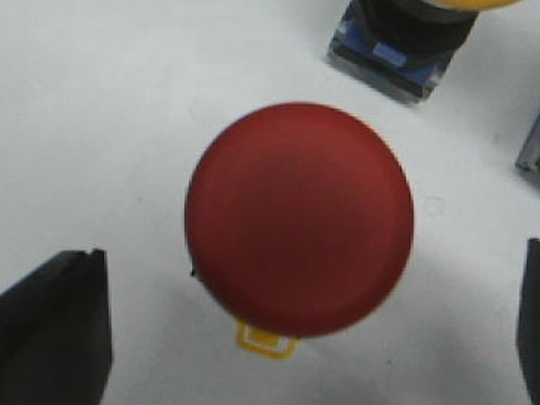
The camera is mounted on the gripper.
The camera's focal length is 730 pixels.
From the viewpoint of this photo, the spot at (386, 0) is 157mm away.
As far as I can tell, the spot at (243, 386) is 191mm from the camera.
In the depth comparison of the spot at (430, 230) and the spot at (250, 319), the closer one is the spot at (250, 319).
Measured from the camera, the spot at (430, 23) is 155mm away.
A straight line from the spot at (250, 319) to the spot at (386, 0) would be 79mm long.
The depth of the spot at (222, 24) is 200mm.
